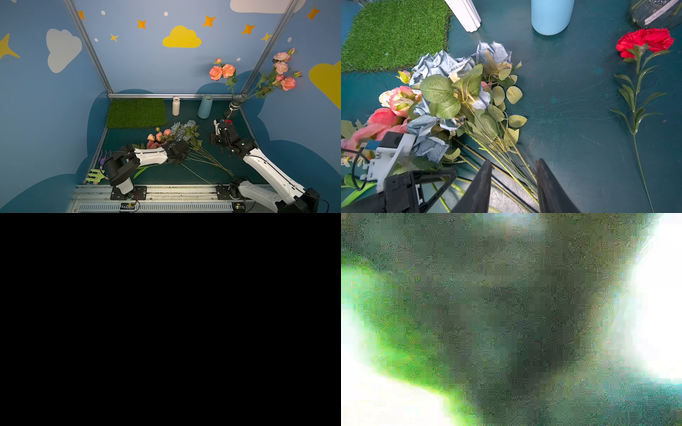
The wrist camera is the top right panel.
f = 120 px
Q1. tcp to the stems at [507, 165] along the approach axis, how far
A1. Around 10.7 cm

